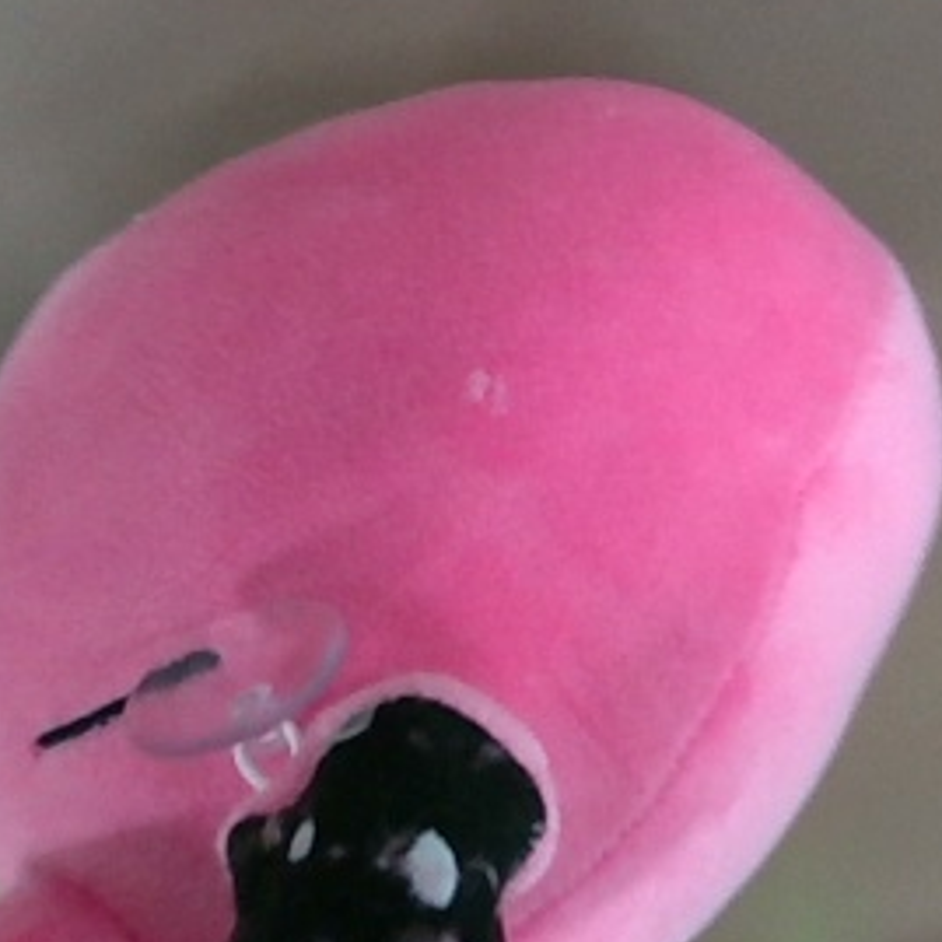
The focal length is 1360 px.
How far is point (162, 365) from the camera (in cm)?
20.0
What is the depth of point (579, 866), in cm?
16.4
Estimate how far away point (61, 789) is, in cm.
17.9
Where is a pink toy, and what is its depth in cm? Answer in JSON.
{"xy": [442, 509], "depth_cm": 17.2}
